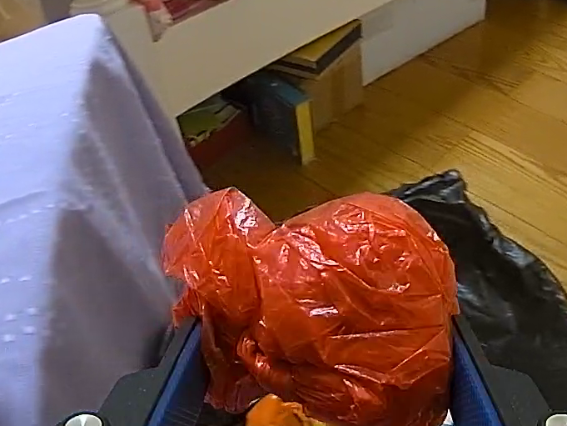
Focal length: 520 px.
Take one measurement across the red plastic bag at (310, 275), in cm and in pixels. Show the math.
Physical size ≈ 4.0 cm
Opposite edges: (297, 402), (318, 206)
Size in the image = √((318 - 297)² + (402 - 206)²) = 197 px
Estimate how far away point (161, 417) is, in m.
0.080
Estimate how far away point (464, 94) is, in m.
1.279
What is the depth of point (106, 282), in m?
0.247
